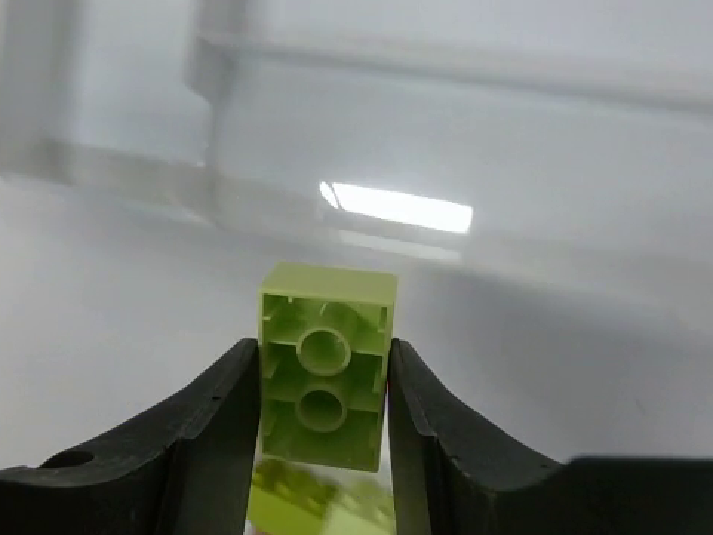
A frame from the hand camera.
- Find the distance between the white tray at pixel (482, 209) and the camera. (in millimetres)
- About 268 millimetres.
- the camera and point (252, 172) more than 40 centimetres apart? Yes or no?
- No.
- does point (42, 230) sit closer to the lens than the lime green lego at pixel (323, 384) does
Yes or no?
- No.
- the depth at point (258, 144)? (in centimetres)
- About 29.5 centimetres.
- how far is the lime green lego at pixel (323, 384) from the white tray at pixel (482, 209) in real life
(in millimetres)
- About 156 millimetres.
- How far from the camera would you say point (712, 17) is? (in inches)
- About 9.5 inches.
